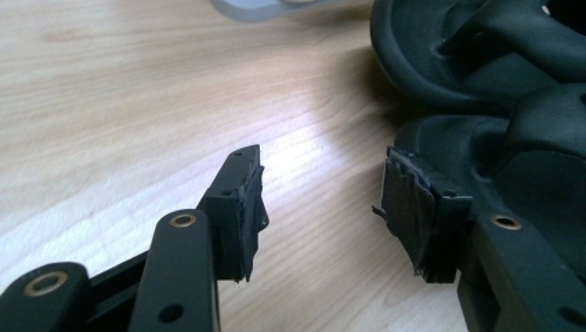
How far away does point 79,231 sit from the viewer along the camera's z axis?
0.450 ft

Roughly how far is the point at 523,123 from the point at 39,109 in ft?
0.799

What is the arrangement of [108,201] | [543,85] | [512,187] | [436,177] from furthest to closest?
[543,85]
[512,187]
[108,201]
[436,177]

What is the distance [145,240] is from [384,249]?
0.136 m

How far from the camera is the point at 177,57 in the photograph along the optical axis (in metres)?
0.190

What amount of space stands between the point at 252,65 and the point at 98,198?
0.124 m

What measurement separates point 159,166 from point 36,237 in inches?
2.34

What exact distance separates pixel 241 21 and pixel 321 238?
0.537 ft

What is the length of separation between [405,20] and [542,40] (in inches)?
3.12

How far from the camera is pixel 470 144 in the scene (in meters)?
0.168

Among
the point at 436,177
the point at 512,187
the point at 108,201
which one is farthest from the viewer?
the point at 512,187

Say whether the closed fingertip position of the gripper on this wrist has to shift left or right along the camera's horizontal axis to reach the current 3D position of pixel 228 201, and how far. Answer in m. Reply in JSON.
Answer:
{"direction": "left", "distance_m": 0.026}

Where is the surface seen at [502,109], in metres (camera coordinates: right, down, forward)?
(0.129, -0.035, 0.183)

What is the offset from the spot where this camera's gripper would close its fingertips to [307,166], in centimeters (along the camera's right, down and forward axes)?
(-0.1, -0.2, 7.9)

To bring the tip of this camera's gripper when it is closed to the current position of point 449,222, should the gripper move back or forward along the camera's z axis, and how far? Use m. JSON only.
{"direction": "back", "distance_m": 0.036}

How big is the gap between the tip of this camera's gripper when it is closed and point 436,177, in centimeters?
4.2

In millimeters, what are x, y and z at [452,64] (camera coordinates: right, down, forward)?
(110, -70, 206)

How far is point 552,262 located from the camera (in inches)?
2.27

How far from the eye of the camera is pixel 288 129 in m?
0.196

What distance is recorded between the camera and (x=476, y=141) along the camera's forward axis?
169mm

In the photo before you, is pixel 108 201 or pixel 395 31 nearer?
pixel 108 201

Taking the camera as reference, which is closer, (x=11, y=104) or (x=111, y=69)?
(x=11, y=104)

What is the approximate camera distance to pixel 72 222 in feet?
0.452

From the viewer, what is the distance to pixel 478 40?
19.8 cm

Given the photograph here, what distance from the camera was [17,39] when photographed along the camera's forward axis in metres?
0.161

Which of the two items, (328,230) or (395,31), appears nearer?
(328,230)

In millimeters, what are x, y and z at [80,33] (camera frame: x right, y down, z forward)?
(-125, -78, 174)
